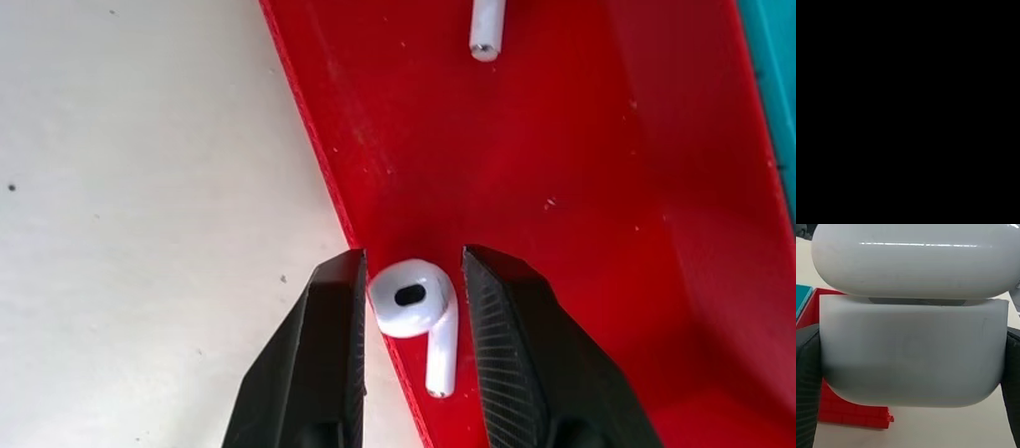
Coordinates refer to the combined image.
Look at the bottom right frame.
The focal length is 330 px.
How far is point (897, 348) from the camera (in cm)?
8.3
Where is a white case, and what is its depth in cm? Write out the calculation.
Location: (914, 305)
Edge pixels: (821, 349), (1004, 354)
Span in pixels = √((1004 - 821)² + (354 - 349)²) = 183 px
Real span ≈ 4.9 cm
Distance = focal length × real span / span in pixels = 330 × 4.9 / 183 = 8.8 cm
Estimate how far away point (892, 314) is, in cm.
8.2
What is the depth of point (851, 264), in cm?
7.8
